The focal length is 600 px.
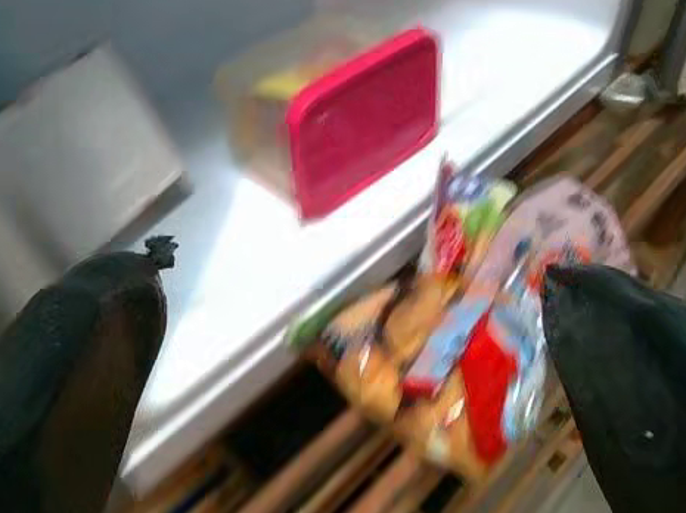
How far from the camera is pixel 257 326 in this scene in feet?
0.786

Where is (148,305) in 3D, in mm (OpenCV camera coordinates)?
(-30, 8, 91)

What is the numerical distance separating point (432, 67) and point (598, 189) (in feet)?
0.457

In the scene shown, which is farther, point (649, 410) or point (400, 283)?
point (400, 283)

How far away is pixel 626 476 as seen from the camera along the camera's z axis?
0.265 ft

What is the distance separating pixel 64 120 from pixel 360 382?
160 mm

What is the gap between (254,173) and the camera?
29.6 cm

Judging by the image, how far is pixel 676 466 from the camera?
72 millimetres

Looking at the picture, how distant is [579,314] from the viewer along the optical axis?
0.307 feet

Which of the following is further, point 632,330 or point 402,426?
point 402,426

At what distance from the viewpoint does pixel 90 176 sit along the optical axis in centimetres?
24.2

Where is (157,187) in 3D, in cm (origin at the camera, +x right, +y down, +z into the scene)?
(-8.6, -3.2, 27.1)

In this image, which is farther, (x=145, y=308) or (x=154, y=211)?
(x=154, y=211)

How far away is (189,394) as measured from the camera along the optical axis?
0.222 m

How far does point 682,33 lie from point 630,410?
0.358 meters

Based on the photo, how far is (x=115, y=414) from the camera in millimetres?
81

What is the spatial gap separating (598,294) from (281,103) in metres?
0.216
